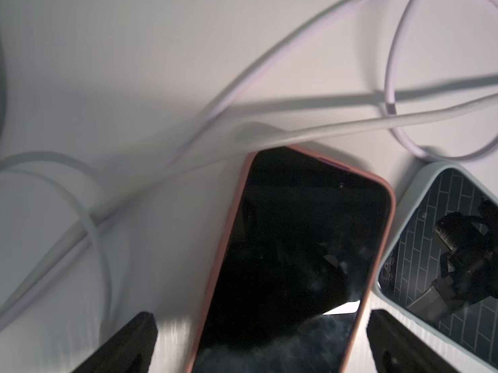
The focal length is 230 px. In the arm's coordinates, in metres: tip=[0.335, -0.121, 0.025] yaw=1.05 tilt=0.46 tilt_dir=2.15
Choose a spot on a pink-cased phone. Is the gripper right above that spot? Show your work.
Pink-cased phone: at (296, 249)
Going straight down, the gripper lands at: (263, 303)
Offset right in the image: about 0.015 m
Offset up in the image: about 0.022 m
Image right, in the arm's axes = (cos(yaw), sin(yaw)) = (cos(1.05), sin(1.05)) = (0.498, 0.867)
Image up, in the arm's axes = (-sin(yaw), cos(yaw)) = (-0.867, 0.498)
Move = offset right * image right + offset up * image up = 0.015 * (0.498, 0.867) + 0.022 * (-0.867, 0.498) = (-0.012, 0.024) m
Target = tip + move = (0.335, -0.121) + (-0.012, 0.024) = (0.323, -0.097) m
Distance to move = sqrt((-0.012)^2 + 0.024^2) = 0.027 m
Lined up (within 0.02 m)? 0.027 >= 0.02, so no
